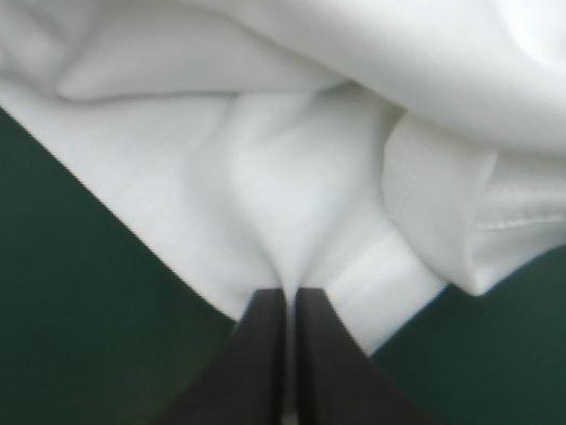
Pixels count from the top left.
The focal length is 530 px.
Say whether the T-shirt at (x=304, y=202) is located less than 30 cm from the camera that shot this. True or false? -> true
Could you estimate how far the point at (x=176, y=348) is from the camera? In centimetres, please. -> 15.5 cm
Give me the depth of the point at (x=382, y=208). In centimetres, please. -> 14.1 cm
Given the point at (x=113, y=326) and the point at (x=235, y=381), return the one farther from the camera. -> the point at (x=113, y=326)
Please tell me the depth of the point at (x=15, y=93) as seen from the camera. In centimetres, please. -> 14.7 cm
Give me the range from the camera to the point at (x=166, y=360). In centimetres, please. -> 15.6 cm
In this picture, how far from the camera is the point at (x=87, y=303)? In centimetres, please. -> 15.6 cm
In three-dimensional space, how far apart are the point at (x=235, y=381) and the T-shirt at (x=304, y=202)? In centimetres, please. -> 6.3 cm
